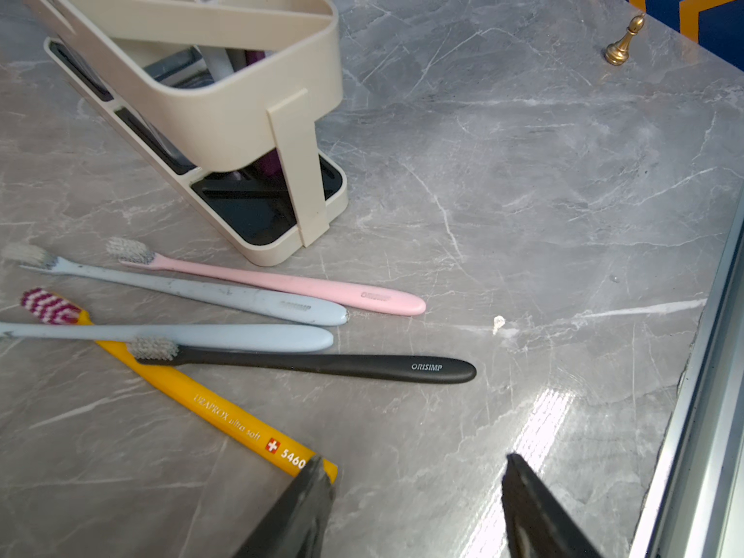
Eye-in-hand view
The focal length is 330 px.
Q1. camera image wise should i go up or down to be aiming at the toothbrush holder located at (243,117)
A1. up

Q2. How far past the fingertips, in the pointing direction, is the yellow toothbrush located at (213,406)?
A2. 6.1 cm

Q3. Check whether the gold chess pawn located at (623,43) sits less than 90 cm away from the jaw tips. Reply YES or NO.
A3. YES

Q4. Looking down the gripper's axis, how far ahead of the tips is the toothbrush holder located at (243,117)?
A4. 7.7 cm

Q5. If I wanted my jaws lined up with the yellow toothbrush located at (213,406), how far would I slide sideways?
A5. left 10.4 cm

